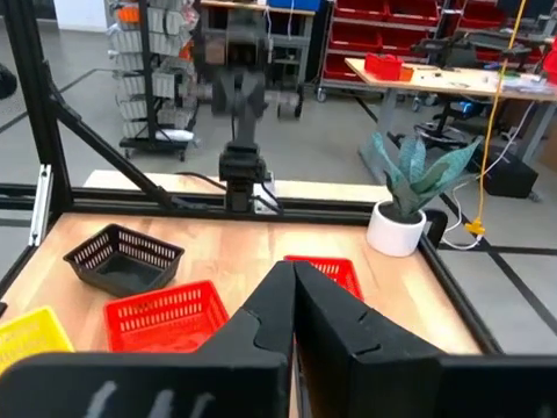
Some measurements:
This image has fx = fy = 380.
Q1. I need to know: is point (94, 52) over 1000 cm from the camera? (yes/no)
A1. No

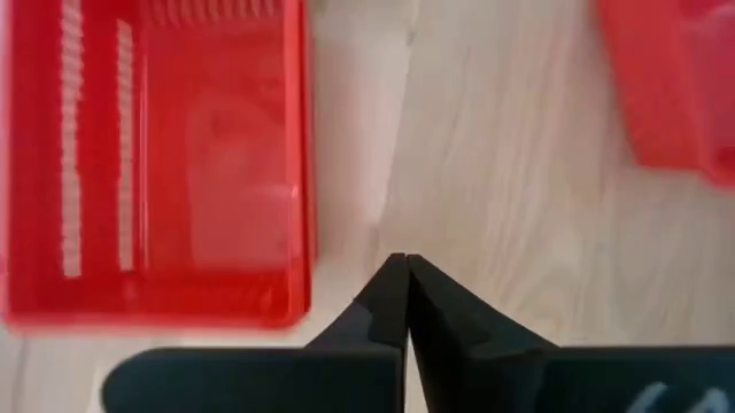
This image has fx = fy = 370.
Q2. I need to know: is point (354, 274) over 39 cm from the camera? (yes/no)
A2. No

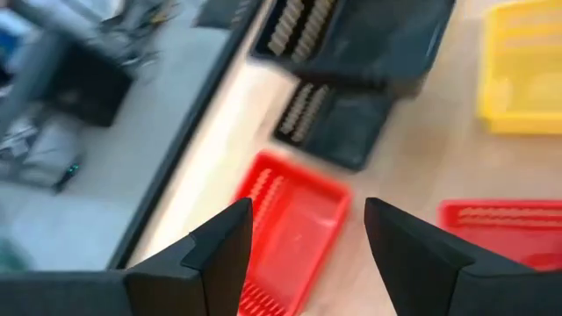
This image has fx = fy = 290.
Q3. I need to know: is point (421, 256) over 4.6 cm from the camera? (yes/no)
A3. Yes

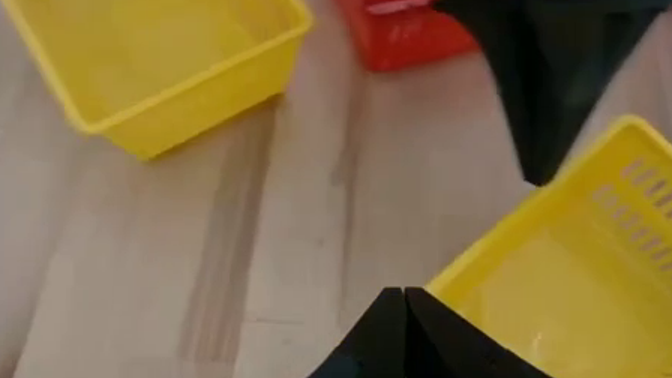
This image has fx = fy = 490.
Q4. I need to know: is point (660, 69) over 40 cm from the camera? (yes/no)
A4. No

